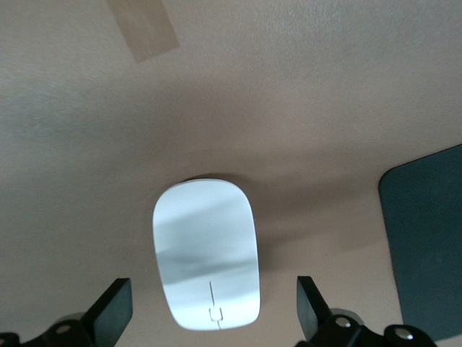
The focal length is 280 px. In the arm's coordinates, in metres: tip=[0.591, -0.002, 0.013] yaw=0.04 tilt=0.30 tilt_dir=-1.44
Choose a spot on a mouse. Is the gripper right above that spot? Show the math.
Mouse: at (207, 262)
Spot straight below the gripper: (216, 271)
Offset right in the picture ≈ -0.005 m
Offset up in the picture ≈ 0.007 m
Picture right, in the arm's axes = (cos(yaw), sin(yaw)) = (cos(0.04), sin(0.04)) = (0.999, 0.040)
Picture up, in the arm's axes = (-sin(yaw), cos(yaw)) = (-0.040, 0.999)
Move = offset right × picture right + offset up × picture up = -0.005 × (0.999, 0.040) + 0.007 × (-0.040, 0.999) = (-0.005, 0.007) m
New position = tip + move = (0.591, -0.002) + (-0.005, 0.007) = (0.586, 0.005) m
Distance to move = √((-0.005)² + 0.007²) = 0.009 m
Lined up (within 0.02 m)? 0.009 < 0.02, so yes
